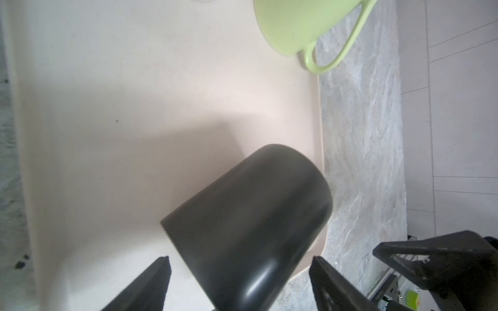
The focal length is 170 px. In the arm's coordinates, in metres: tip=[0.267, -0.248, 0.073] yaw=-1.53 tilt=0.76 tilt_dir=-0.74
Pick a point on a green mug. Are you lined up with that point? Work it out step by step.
Green mug: pixel (293, 22)
Going straight down, the gripper lands at: (238, 266)
Error right in the picture ≈ 0.085 m
Error up in the picture ≈ 0.190 m
Picture right, in the arm's axes = (cos(yaw), sin(yaw)) = (cos(-1.53), sin(-1.53)) = (0.041, -0.999)
Picture up, in the arm's axes = (-sin(yaw), cos(yaw)) = (0.999, 0.041)
Move = error right × picture right + error up × picture up = 0.085 × (0.041, -0.999) + 0.190 × (0.999, 0.041) = (0.193, -0.077) m
Goal = tip + move = (0.267, -0.248) + (0.193, -0.077) = (0.460, -0.325) m
Length of the move = √(0.193² + (-0.077)²) = 0.208 m
Lined up (within 0.02 m)? 0.208 ≥ 0.02, so no
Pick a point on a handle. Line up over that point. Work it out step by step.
Handle: pixel (308, 61)
Going straight down, the gripper lands at: (238, 266)
Error right in the picture ≈ 0.136 m
Error up in the picture ≈ 0.181 m
Picture right, in the arm's axes = (cos(yaw), sin(yaw)) = (cos(-1.53), sin(-1.53)) = (0.041, -0.999)
Picture up, in the arm's axes = (-sin(yaw), cos(yaw)) = (0.999, 0.041)
Move = error right × picture right + error up × picture up = 0.136 × (0.041, -0.999) + 0.181 × (0.999, 0.041) = (0.186, -0.128) m
Goal = tip + move = (0.267, -0.248) + (0.186, -0.128) = (0.453, -0.376) m
Length of the move = √(0.186² + (-0.128)²) = 0.226 m
Already lined up (within 0.02 m)? 0.226 ≥ 0.02, so no
